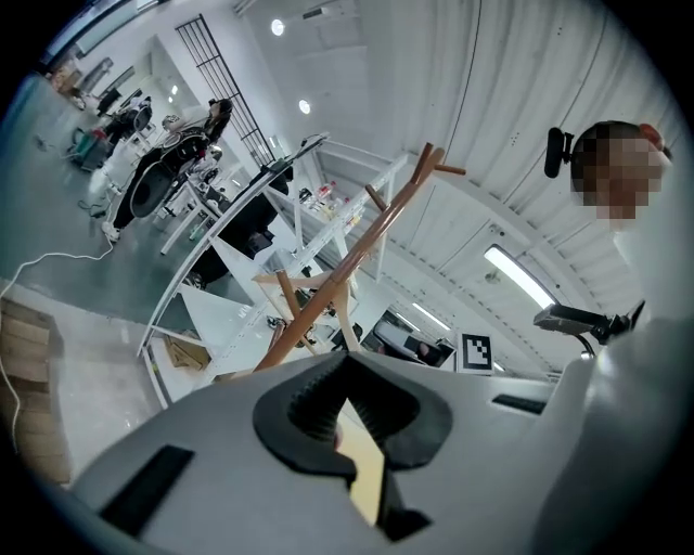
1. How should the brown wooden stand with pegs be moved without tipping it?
Grip the main pole and keep it upright
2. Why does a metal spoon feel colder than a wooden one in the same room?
Metal conducts heat away from your hand faster than wood does.
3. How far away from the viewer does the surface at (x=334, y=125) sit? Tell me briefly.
Estimated at 173.4 centimeters.
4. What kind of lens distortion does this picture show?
Curved, fisheye-style distortion
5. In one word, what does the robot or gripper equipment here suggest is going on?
Manipulation
